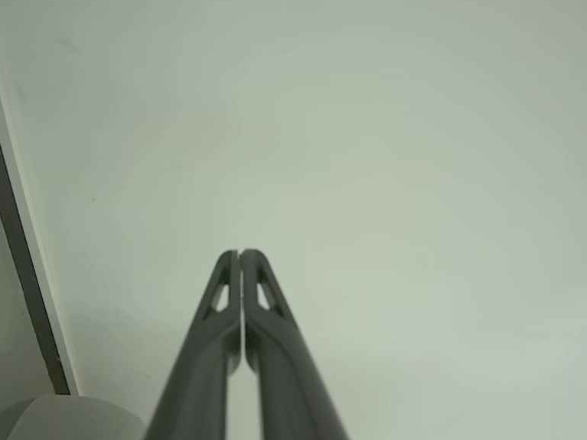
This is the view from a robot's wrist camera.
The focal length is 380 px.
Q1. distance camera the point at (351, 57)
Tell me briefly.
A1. Somewhere near 24.8 inches.

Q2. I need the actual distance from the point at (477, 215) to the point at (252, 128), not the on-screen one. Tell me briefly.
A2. About 18.3 inches apart.

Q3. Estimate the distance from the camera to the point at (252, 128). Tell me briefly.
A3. Depth: 25.9 inches.

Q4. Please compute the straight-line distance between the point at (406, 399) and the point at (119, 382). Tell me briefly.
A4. That's roughly 29.1 inches.

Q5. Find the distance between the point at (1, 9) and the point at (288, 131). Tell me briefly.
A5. About 20.1 inches, straight-line.

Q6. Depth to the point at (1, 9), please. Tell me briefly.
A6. 20.7 inches, roughly.

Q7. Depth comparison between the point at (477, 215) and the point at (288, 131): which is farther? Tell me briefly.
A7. The point at (477, 215), by depth.

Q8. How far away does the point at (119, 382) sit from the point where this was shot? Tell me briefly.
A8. I'd say 35.1 inches.

